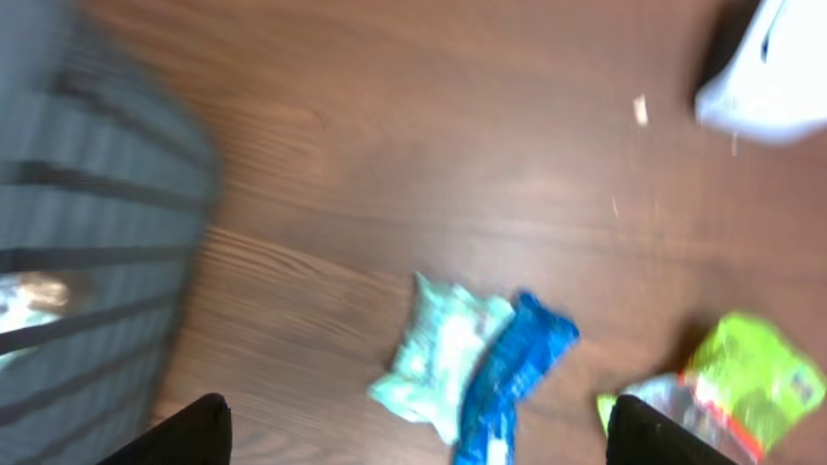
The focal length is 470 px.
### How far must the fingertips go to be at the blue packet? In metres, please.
0.316 metres

